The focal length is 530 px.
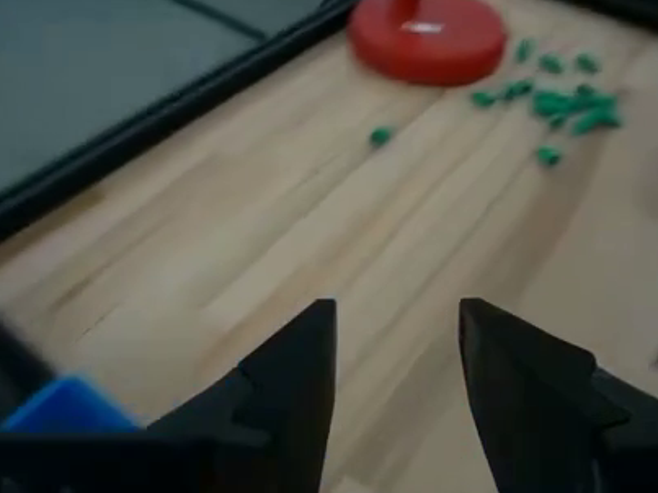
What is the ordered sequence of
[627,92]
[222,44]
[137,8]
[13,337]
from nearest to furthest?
[13,337], [627,92], [222,44], [137,8]

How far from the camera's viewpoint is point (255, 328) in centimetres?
30.1

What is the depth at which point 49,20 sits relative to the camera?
2.15 meters

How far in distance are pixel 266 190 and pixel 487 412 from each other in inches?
11.77

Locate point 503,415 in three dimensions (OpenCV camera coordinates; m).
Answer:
(0.028, 0.027, 0.083)

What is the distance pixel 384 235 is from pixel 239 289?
99mm

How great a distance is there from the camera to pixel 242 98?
1.442 ft

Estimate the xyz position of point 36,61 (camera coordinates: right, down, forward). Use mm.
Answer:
(-1062, -676, 1961)

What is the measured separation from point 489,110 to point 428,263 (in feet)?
0.58

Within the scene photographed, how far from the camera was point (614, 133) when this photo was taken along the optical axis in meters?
0.42

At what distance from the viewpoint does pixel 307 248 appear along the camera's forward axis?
339mm

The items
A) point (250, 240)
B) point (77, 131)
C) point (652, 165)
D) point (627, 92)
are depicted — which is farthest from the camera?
point (77, 131)

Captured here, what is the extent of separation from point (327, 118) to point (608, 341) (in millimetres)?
261

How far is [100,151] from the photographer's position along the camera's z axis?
0.37m

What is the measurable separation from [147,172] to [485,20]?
12.97 inches

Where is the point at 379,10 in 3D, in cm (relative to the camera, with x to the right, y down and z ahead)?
(4.8, -22.1, 48.7)

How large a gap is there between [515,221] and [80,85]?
188.6cm

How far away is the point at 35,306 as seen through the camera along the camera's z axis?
309 mm

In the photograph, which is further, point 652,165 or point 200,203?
point 652,165

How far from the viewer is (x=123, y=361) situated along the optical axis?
28.8cm

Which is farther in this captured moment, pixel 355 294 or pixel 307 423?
pixel 355 294

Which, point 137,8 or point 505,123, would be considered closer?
point 505,123

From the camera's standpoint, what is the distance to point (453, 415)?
26.9cm
